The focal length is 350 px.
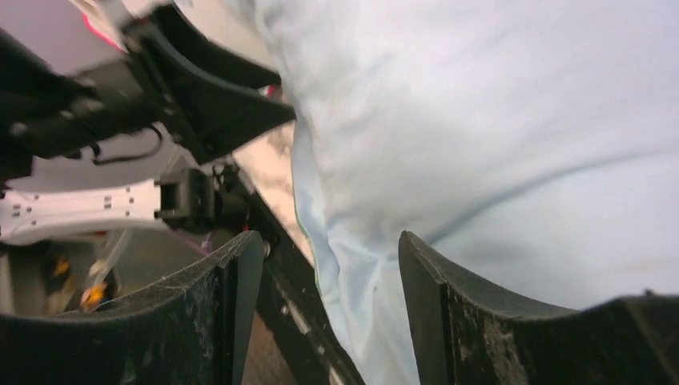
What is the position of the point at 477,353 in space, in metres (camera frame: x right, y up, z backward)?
(0.025, -0.029, -0.063)

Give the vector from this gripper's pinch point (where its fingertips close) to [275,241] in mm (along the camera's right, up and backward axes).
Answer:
(-101, -55, -409)

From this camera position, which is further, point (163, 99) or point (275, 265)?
point (275, 265)

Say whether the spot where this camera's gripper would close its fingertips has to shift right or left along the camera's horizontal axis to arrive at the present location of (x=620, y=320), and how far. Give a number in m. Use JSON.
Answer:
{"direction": "right", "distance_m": 0.034}

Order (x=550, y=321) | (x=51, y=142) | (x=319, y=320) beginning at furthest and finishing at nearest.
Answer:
(x=319, y=320)
(x=51, y=142)
(x=550, y=321)

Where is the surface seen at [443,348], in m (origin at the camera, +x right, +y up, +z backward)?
(0.025, -0.037, -0.084)

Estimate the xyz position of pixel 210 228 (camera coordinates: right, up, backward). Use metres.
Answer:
(-0.200, -0.051, -0.531)

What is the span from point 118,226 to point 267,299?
23.9 centimetres

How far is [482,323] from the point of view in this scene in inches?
2.38

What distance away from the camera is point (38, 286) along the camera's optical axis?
2507 mm

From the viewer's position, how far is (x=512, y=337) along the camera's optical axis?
0.164ft

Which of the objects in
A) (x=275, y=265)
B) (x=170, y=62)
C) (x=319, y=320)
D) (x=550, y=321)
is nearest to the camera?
(x=550, y=321)

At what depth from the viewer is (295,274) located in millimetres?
523

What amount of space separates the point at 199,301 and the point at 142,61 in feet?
0.66

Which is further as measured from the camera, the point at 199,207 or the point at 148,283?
the point at 148,283

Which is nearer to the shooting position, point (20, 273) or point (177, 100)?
point (177, 100)

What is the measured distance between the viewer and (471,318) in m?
0.07

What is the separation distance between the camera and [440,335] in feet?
0.28

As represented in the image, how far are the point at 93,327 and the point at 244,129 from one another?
245 millimetres

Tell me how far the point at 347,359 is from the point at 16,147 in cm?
40.4

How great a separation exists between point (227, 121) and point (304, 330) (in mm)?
339

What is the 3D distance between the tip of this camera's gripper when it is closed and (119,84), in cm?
22.1

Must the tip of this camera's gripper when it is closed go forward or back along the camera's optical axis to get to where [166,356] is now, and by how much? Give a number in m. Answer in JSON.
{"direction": "back", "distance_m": 0.080}

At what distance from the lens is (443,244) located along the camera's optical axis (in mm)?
228

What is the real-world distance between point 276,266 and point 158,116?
340 mm

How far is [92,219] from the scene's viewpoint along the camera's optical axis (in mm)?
457

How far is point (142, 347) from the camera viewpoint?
0.200 feet
